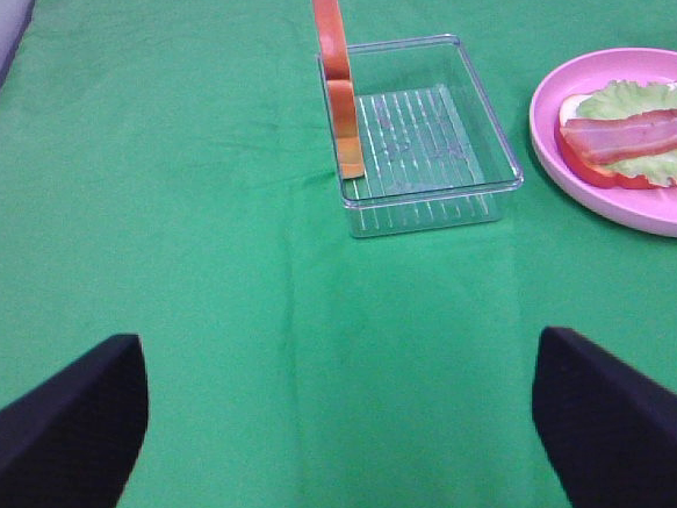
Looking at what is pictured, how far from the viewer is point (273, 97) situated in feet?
1.812

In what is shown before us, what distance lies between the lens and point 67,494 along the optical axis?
3.58 inches

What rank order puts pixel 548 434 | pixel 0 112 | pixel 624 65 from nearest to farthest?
1. pixel 548 434
2. pixel 624 65
3. pixel 0 112

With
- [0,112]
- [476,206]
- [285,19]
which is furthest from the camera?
[285,19]

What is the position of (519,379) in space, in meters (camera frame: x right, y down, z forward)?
(0.116, 0.080, 0.375)

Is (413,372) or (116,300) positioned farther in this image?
(116,300)

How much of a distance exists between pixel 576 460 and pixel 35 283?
428mm

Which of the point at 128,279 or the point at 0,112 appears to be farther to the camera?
the point at 0,112

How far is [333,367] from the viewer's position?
1.262 ft

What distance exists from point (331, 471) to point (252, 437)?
53 millimetres

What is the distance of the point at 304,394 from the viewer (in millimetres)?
375

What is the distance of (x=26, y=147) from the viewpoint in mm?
526

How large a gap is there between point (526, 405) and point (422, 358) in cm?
6.9

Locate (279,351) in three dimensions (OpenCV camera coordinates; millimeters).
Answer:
(-40, 66, 394)

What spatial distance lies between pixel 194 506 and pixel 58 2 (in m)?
0.606

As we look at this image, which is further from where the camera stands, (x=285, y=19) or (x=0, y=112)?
(x=285, y=19)

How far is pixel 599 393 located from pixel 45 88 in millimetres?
617

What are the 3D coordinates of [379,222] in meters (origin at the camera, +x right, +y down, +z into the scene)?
(0.032, -0.025, 0.453)

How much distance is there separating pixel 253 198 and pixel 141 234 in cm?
9.4

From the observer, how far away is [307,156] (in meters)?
0.503

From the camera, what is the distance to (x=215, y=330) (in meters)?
0.406

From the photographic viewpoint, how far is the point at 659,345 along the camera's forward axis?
384mm

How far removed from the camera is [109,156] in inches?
20.24
